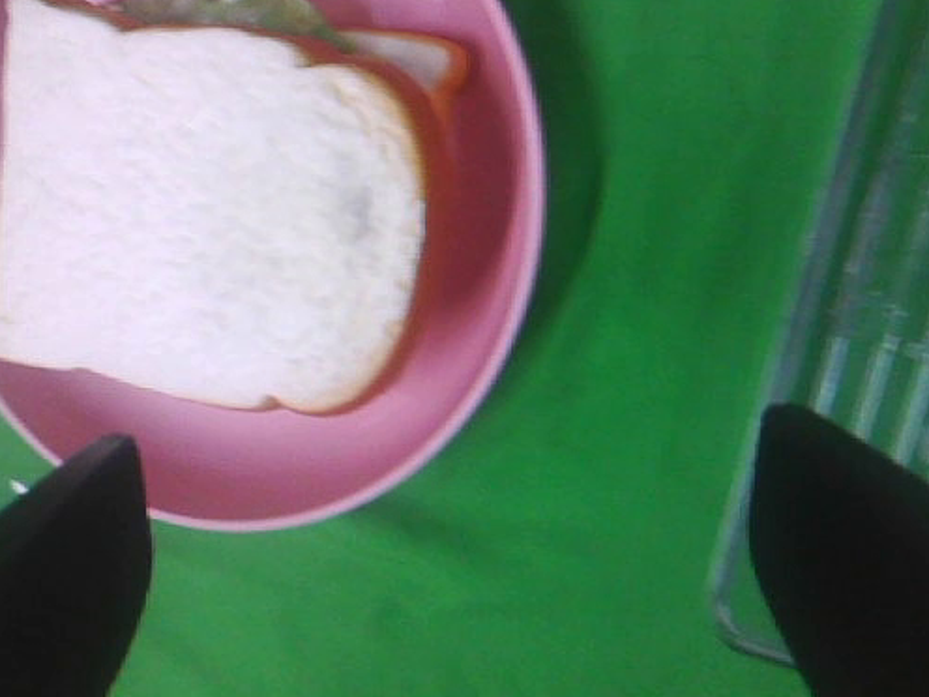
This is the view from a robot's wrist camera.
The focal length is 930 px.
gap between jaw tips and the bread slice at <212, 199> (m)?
approx 0.143 m
